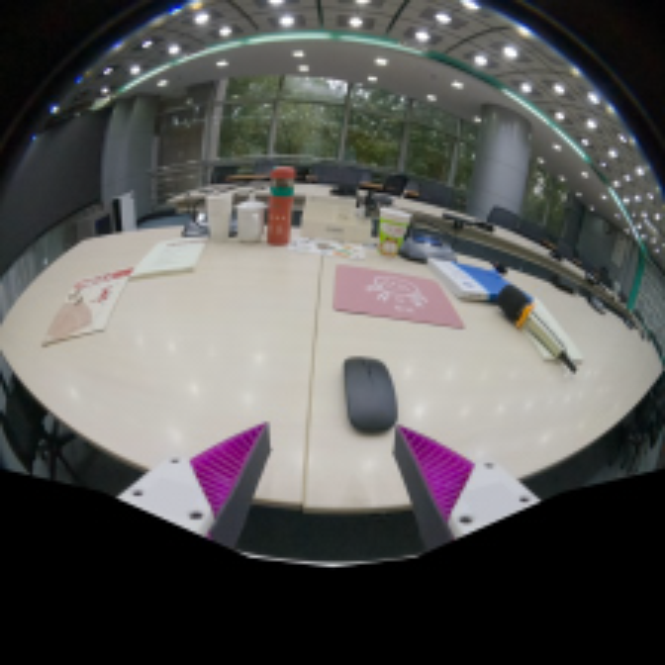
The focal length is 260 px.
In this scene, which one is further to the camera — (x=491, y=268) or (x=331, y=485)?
(x=491, y=268)

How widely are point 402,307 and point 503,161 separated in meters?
4.245

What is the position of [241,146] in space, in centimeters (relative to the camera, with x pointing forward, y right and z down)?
(383.7, -176.3, -357.7)

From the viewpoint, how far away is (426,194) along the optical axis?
127.84 inches

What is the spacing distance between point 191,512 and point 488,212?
4456mm

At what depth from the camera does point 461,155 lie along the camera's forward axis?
4.075m

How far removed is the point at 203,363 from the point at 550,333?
0.665 meters

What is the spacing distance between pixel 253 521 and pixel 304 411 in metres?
0.815

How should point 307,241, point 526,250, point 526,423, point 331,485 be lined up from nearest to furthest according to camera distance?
point 331,485
point 526,423
point 307,241
point 526,250

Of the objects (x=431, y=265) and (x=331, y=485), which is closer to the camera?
(x=331, y=485)

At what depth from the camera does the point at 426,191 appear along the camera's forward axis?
10.598 feet

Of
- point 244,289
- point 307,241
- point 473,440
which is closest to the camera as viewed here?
point 473,440

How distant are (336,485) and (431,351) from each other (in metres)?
0.261

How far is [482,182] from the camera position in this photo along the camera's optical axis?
3141 mm

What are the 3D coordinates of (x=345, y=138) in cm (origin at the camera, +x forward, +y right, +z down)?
(402.1, 25.1, -377.9)

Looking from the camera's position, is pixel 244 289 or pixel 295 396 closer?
pixel 295 396

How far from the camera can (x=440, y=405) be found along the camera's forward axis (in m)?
0.304

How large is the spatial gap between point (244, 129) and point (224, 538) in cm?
558.1

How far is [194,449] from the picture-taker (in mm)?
213

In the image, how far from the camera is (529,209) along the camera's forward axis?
399.8cm

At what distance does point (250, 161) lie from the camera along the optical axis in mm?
3981

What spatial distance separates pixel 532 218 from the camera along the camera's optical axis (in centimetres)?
410.6

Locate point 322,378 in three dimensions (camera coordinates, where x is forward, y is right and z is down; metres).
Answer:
(0.322, -0.014, 0.059)
